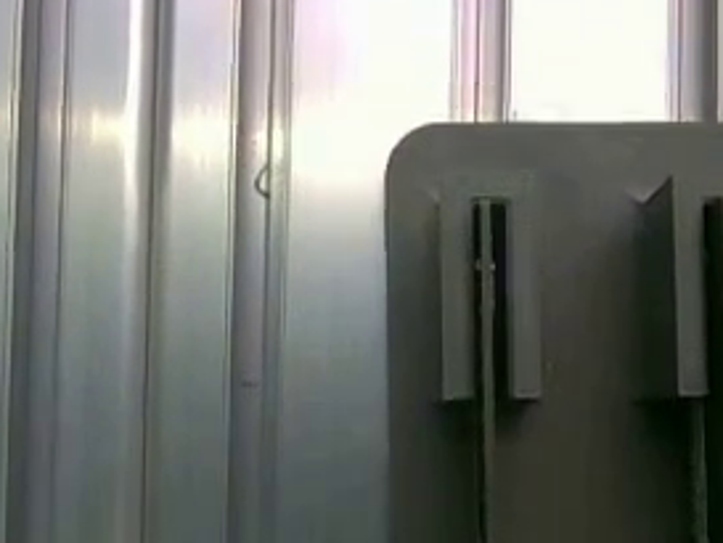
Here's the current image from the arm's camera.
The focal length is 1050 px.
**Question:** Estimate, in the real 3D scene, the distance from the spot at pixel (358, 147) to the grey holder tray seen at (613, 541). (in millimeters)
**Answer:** Estimated: 84 mm.

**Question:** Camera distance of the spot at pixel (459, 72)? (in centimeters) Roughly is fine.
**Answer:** About 20 cm from the camera.

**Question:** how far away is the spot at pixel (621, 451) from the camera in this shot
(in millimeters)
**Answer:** Depth: 176 mm.

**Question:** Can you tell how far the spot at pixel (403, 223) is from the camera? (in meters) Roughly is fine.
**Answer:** Somewhere near 0.19 m.

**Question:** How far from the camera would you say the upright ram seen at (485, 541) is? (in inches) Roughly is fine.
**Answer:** Roughly 6 in from the viewpoint.

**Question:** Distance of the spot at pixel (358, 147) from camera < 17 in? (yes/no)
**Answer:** Yes

